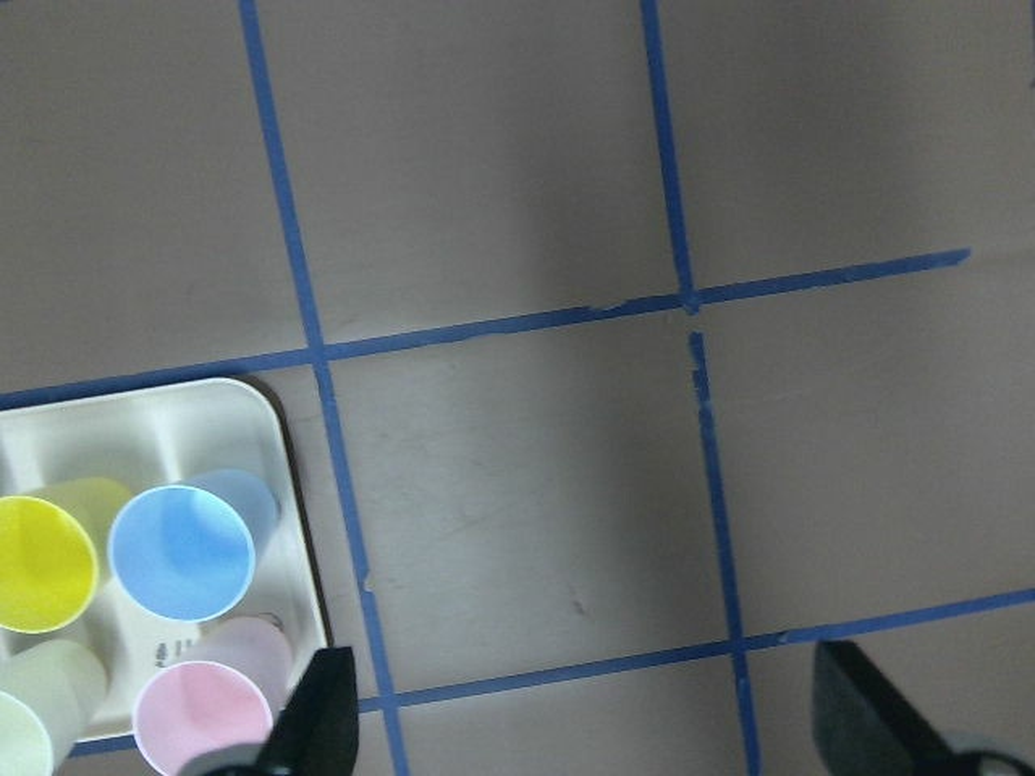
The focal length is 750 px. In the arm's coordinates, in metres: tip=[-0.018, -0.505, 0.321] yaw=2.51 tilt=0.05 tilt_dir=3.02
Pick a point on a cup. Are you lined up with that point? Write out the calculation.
Cup: at (44, 532)
Where the gripper would land: (523, 434)
Error right in the image ~ -0.296 m
Error up in the image ~ -0.049 m
Image right, in the arm's axes = (cos(yaw), sin(yaw)) = (cos(2.51), sin(2.51)) = (-0.807, 0.590)
Image up, in the arm's axes = (-sin(yaw), cos(yaw)) = (-0.590, -0.807)
Move = error right * image right + error up * image up = -0.296 * (-0.807, 0.590) + (-0.049) * (-0.590, -0.807) = (0.268, -0.135) m
Goal = tip + move = (-0.018, -0.505) + (0.268, -0.135) = (0.250, -0.640) m
Distance to move = sqrt(0.268**2 + (-0.135)**2) = 0.300 m
Lined up (within 0.02 m)? 0.300 >= 0.02, so no
